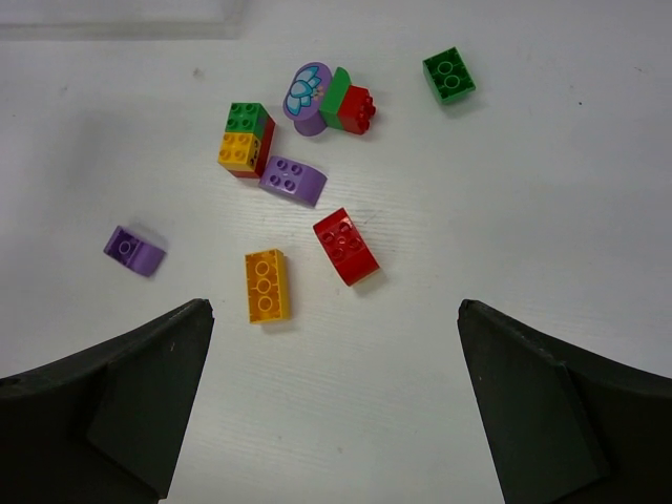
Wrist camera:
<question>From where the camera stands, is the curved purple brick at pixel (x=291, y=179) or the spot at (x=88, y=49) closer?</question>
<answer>The curved purple brick at pixel (x=291, y=179) is closest.</answer>
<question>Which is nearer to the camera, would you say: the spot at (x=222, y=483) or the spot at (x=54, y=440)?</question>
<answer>The spot at (x=54, y=440) is nearer.</answer>
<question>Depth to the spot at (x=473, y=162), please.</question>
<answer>Roughly 0.365 meters from the viewpoint.</answer>
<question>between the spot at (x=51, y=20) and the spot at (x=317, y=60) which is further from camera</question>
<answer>The spot at (x=51, y=20) is deeper.</answer>
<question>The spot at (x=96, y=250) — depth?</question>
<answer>Looks like 0.449 meters.</answer>
